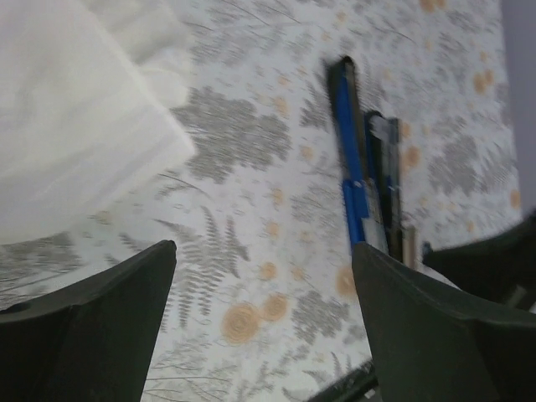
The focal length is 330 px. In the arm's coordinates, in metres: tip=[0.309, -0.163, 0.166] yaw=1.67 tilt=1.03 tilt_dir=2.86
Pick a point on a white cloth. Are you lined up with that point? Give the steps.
White cloth: at (75, 110)
Spot straight below the gripper: (167, 233)
Gap right in the image: about -0.072 m
Gap up in the image: about 0.085 m
Image right, in the arm's axes = (cos(yaw), sin(yaw)) = (cos(1.67), sin(1.67)) = (-0.099, 0.995)
Image up, in the arm's axes = (-sin(yaw), cos(yaw)) = (-0.995, -0.099)
Move = gap right * image right + gap up * image up = -0.072 * (-0.099, 0.995) + 0.085 * (-0.995, -0.099) = (-0.077, -0.080) m
Target = tip + move = (0.309, -0.163) + (-0.077, -0.080) = (0.232, -0.243) m
Length of the move = sqrt((-0.077)^2 + (-0.080)^2) = 0.111 m
Lined up (within 0.02 m)? 0.111 >= 0.02, so no
